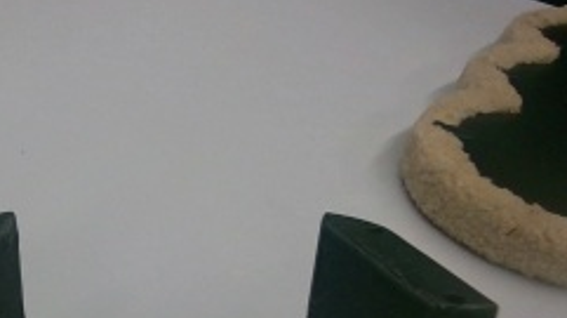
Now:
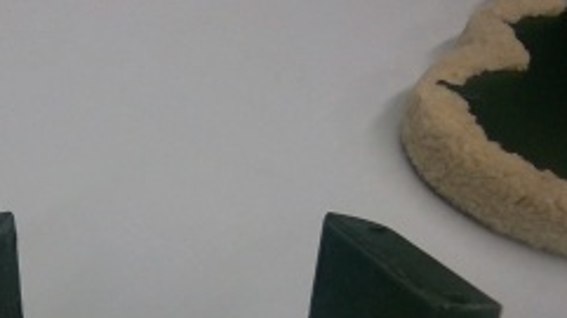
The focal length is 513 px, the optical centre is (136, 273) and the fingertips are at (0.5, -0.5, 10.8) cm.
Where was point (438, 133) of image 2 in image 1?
[433, 168]
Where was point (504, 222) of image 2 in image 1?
[497, 252]
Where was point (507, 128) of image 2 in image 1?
[499, 166]
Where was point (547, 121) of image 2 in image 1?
[536, 159]
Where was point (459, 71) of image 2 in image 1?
[455, 113]
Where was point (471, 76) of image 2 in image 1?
[466, 117]
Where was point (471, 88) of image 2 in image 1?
[466, 128]
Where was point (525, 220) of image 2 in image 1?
[517, 250]
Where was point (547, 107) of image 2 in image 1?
[537, 146]
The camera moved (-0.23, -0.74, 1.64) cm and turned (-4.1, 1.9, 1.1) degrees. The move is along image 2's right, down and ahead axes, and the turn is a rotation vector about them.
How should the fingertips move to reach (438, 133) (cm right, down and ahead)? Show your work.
Same point in image 1: (433, 168)
Lens distortion: small
With the camera's turn undone = (433, 168) rotated by (4.1, -1.9, -1.1) degrees = (413, 126)
Shift in x = 413 - 438 = -25 px
Pixels from centre = 413 - 136 = 277 px
Depth = (focal length · move right - pixels from centre · move ahead) / shift = (513 · (-0.23) - 277 · 1.64) / (-25) = (-117.99 - 454.28) / (-25) = -572.27 / (-25) = 22.9 cm
Right of the camera = (x - centre x) · depth / focal length = (438 - 136) · 22.9 / 513 = 13.5 cm
Down from the camera = (y - centre y) · depth / focal length = (133 - 273) · 22.9 / 513 = -6.2 cm
Offset = (right, down, depth) - fingertips = (13.5, -6.2, 22.9) - (0.5, -0.5, 10.8) = (13.0, -5.7, 12.1) cm
Between the fingers? no
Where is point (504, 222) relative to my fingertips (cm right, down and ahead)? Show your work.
Same point in image 1: (497, 252)
Lens distortion: small
With the camera's turn undone = (497, 252) rotated by (4.1, -1.9, -1.1) degrees = (473, 209)
Shift in x = 473 - 504 = -31 px
Pixels from centre = 473 - 136 = 337 px
Depth = (focal length · move right - pixels from centre · move ahead) / shift = (513 · (-0.23) - 337 · 1.64) / (-31) = (-117.99 - 552.68) / (-31) = -670.67 / (-31) = 21.6 cm
Right of the camera ≈ 15.7 cm
Down from the camera ≈ -2.2 cm
Offset = (right, down, depth) - fingertips = (15.7, -2.2, 21.6) - (0.5, -0.5, 10.8) = (15.2, -1.7, 10.8) cm
Between the fingers? no
